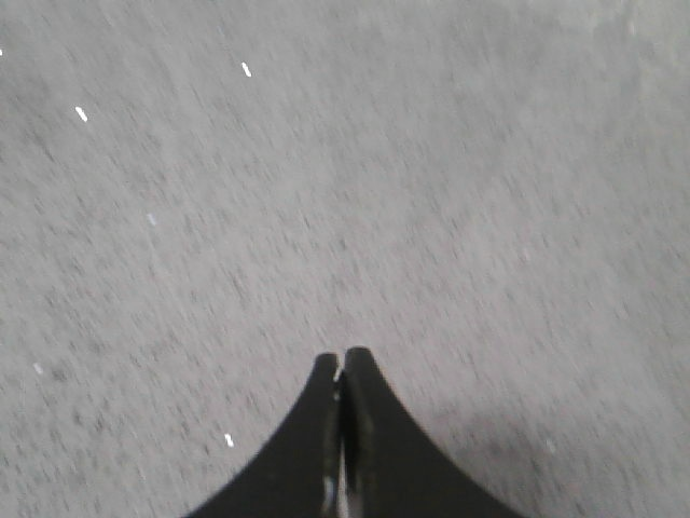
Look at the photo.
Seen from the camera, the surface at 643,285 lies at a depth of 0.327 metres.
The camera is separated from the surface at 518,469 by 0.265 metres.
Measured from the camera, the surface at 475,303 is 0.313 metres away.
distance from the surface at 475,303 to the surface at 518,469 is roughly 0.091 metres
For the surface at 92,65 versus the surface at 232,355, the deeper object is the surface at 92,65.
